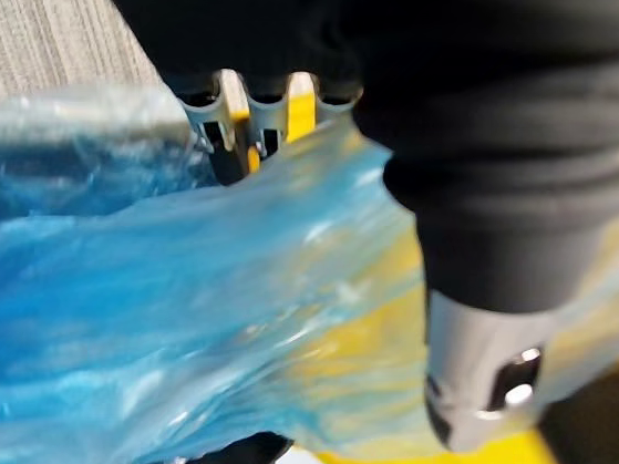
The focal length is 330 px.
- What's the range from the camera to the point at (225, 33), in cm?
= 7.6
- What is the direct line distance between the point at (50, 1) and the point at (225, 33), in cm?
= 58.8
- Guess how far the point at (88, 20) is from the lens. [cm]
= 51.2
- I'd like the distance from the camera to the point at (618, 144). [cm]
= 4.9
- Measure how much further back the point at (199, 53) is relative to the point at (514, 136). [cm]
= 3.4
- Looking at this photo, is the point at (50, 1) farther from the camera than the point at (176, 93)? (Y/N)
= Y.
